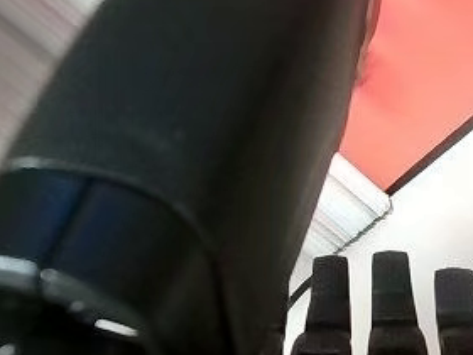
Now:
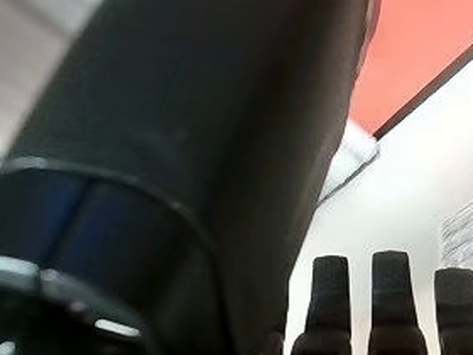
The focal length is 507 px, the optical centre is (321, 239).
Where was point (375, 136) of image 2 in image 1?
[388, 191]
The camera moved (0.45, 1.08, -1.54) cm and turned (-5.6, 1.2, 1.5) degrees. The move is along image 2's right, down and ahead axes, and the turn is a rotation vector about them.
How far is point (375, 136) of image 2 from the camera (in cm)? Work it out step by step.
Match in image 1: (388, 191)
Lens distortion: small
Corrected for the turn = (388, 191) rotated by (5.6, -1.2, -1.5) degrees = (376, 139)
Disparity in y = 139 - 136 = 3 px, too small to triangulate
Estimated depth: about 302.5 cm
